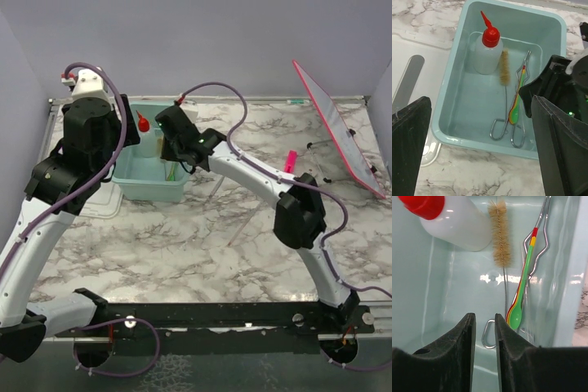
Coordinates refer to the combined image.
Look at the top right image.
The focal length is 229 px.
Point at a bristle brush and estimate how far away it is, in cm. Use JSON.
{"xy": [504, 67], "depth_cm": 54.9}
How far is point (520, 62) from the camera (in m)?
0.576
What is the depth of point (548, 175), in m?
0.108
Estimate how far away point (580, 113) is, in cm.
21.6
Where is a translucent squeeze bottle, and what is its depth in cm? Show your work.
Location: (486, 51)
Edge pixels: (476, 41), (503, 46)
Apparent span = √((503 − 476)² + (46 − 41)²) = 27 px
Actual span ≈ 5.6 cm
Distance = focal length × actual span / apparent span = 229 × 5.6 / 27 = 47.5 cm
